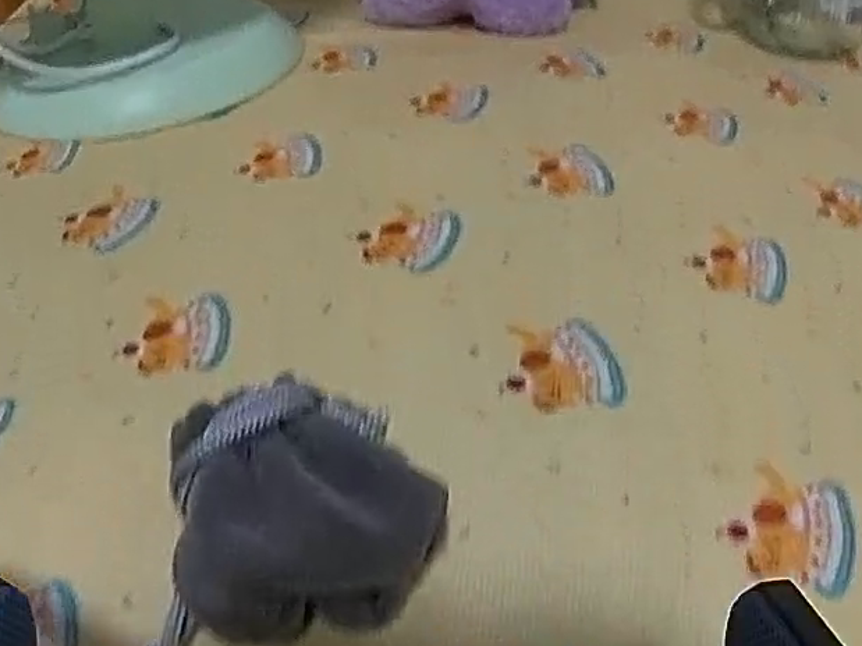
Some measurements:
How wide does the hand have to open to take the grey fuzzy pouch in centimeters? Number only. 5.6
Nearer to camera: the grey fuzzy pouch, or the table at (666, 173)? grey fuzzy pouch
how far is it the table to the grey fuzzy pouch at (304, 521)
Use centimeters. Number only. 23.3
